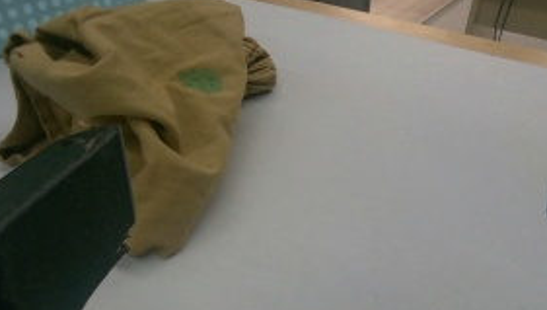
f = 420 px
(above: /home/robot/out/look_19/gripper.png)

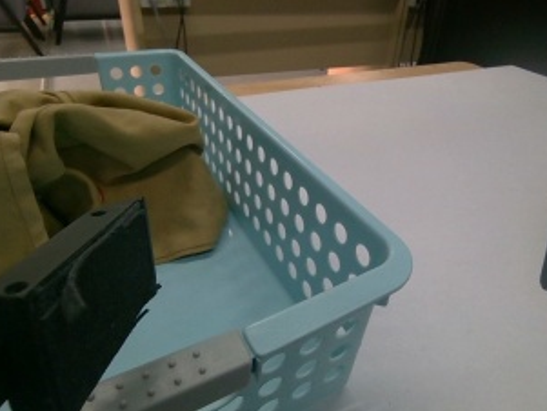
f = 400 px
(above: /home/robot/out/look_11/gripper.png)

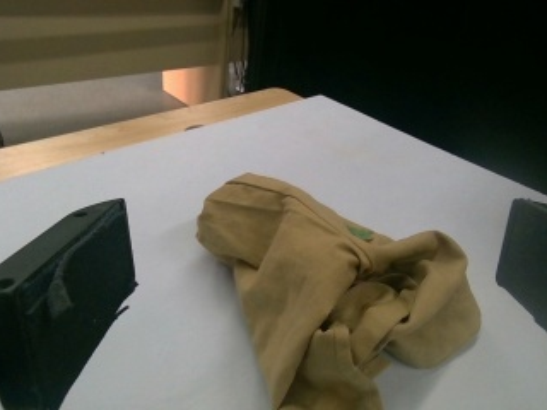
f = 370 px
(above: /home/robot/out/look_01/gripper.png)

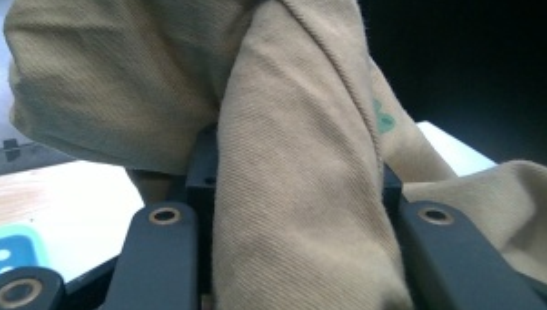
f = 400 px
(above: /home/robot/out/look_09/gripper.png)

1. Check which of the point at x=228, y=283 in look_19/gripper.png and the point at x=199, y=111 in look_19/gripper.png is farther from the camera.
point at x=199, y=111 in look_19/gripper.png
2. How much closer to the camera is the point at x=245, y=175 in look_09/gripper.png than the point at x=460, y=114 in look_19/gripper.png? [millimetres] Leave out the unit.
267
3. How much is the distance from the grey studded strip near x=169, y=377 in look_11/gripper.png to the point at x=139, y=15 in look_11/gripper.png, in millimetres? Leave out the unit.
1608
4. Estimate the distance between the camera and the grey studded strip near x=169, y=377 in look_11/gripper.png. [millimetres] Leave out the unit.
95
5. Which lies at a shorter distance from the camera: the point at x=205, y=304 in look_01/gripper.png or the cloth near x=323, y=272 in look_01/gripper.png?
cloth near x=323, y=272 in look_01/gripper.png
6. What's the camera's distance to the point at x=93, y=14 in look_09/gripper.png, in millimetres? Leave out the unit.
89
